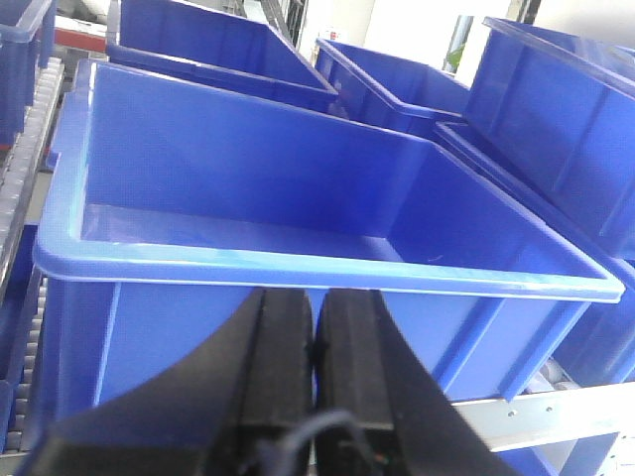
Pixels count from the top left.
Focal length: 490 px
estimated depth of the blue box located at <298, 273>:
12 inches
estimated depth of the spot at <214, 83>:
27 inches
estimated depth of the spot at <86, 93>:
18 inches
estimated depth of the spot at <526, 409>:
22 inches
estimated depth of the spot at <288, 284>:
12 inches
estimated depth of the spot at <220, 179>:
24 inches
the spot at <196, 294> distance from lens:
12 inches
